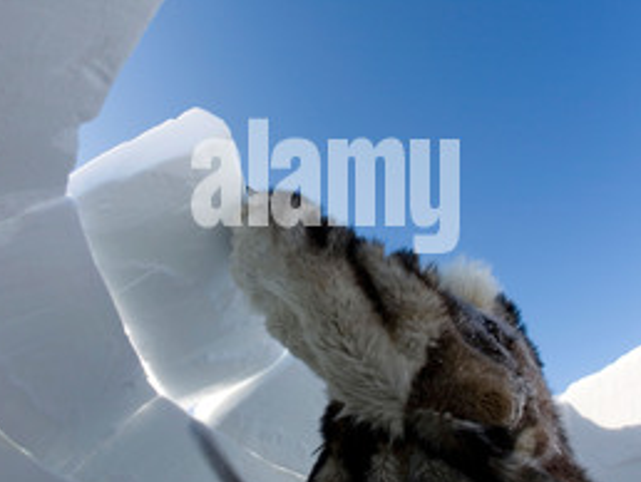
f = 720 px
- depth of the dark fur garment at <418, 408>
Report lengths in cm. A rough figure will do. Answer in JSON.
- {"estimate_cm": 99}
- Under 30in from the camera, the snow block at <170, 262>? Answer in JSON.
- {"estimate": false}
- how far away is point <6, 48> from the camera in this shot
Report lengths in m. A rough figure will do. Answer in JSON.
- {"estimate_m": 1.14}
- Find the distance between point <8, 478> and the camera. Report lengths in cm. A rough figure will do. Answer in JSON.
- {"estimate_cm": 151}
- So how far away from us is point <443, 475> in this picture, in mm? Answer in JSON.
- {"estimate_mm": 943}
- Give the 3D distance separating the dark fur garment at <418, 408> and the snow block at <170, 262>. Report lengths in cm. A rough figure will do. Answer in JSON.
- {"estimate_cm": 70}
